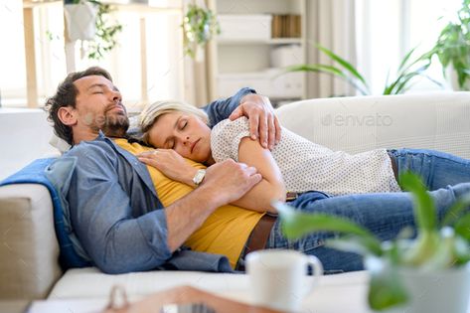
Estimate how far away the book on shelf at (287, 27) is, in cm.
416.0
